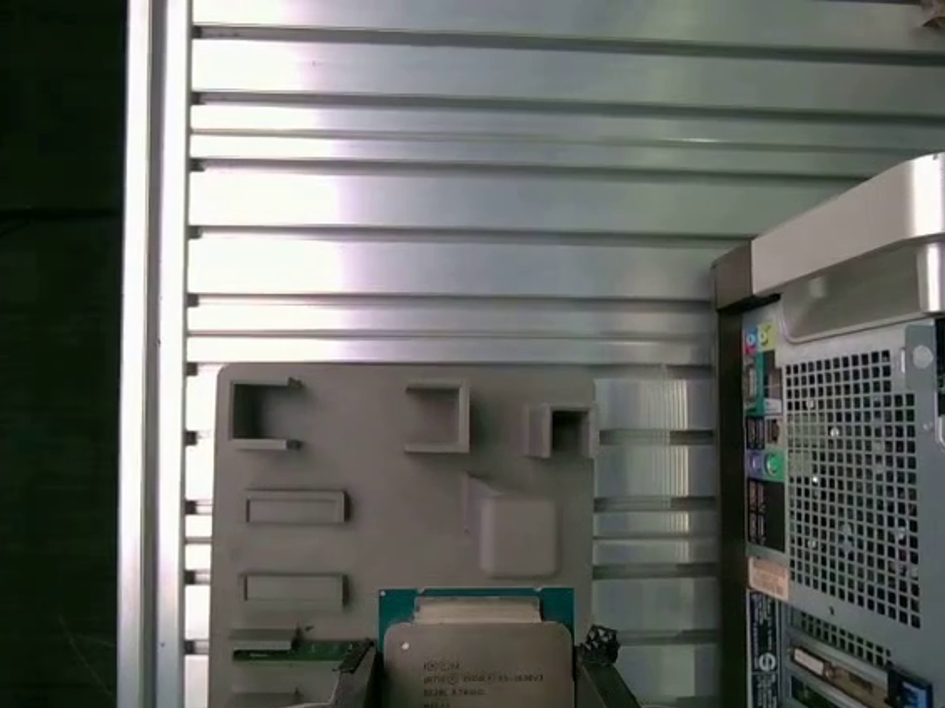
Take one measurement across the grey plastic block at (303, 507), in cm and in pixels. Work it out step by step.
True span ≈ 5.3 cm
Endpoints: (247, 507), (344, 507)
Span in pixels = 344 - 247 = 97 px
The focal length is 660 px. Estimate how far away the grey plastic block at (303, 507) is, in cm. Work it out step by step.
Depth = focal length · true span / span in pixels = 660 · 5.3 / 97 = 36.1 cm
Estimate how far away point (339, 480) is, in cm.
37.9
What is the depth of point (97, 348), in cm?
119.2
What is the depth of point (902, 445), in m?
0.266
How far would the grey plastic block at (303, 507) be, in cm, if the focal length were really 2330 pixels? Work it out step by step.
Depth = focal length · true span / span in pixels = 2330 · 5.3 / 97 = 127.3 cm
